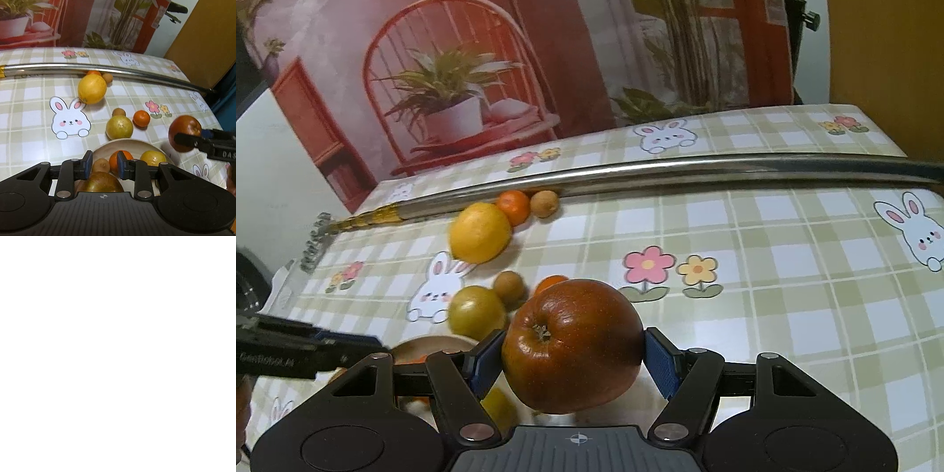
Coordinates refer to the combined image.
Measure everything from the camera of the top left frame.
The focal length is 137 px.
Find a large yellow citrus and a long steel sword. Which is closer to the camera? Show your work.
Large yellow citrus: at (92, 88), depth: about 24.2 cm
Long steel sword: at (73, 68), depth: about 29.5 cm
Comparison: 24.2 < 29.5
Closer: large yellow citrus
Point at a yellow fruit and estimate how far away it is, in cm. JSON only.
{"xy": [152, 158], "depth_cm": 19.5}
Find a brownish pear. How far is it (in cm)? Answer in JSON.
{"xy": [100, 182], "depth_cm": 13.5}
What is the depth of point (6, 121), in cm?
20.0
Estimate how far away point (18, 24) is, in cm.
36.6
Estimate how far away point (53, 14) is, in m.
0.402
